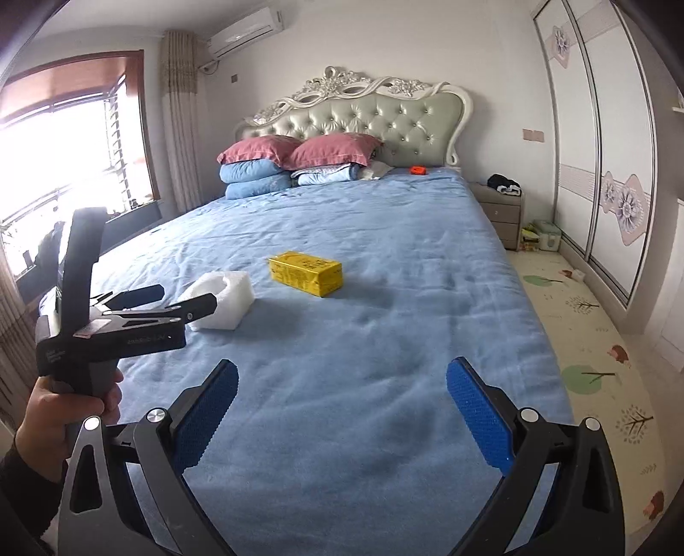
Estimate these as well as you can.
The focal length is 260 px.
Question: Estimate the distance from the camera to the spot at pixel (364, 232). Give it in centimetres. No need to be exact.
Answer: 62 cm

Question: depth from camera for the nightstand
Give it in centimetres. No need to be exact. Answer can't see it if you can't see it.
Answer: 150 cm

Question: Give the pixel coordinates of a yellow carton. Answer can't see it if you can't see it.
Answer: (305, 272)

